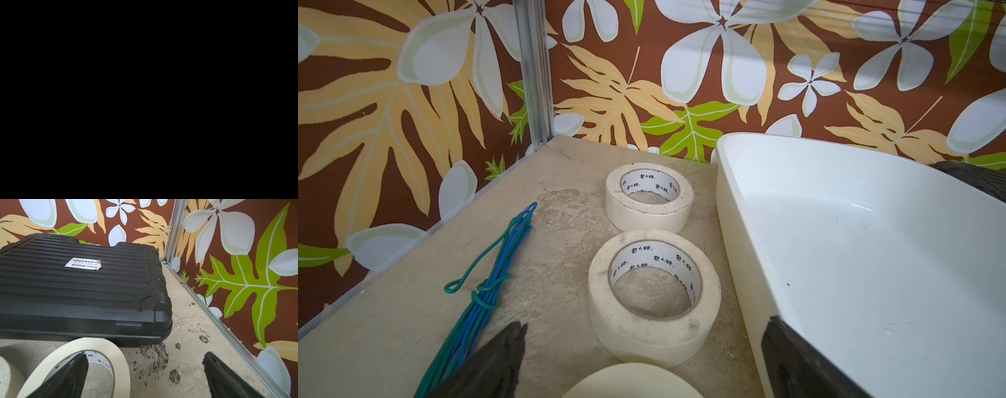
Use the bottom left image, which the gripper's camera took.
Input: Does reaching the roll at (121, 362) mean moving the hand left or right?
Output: Left, that's it.
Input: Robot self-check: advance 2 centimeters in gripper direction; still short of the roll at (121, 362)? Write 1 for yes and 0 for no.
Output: 1
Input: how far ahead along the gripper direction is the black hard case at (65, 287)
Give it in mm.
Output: Something like 108 millimeters.
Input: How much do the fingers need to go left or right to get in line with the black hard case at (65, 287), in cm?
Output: Roughly 12.4 centimeters left for the black hard case at (65, 287).
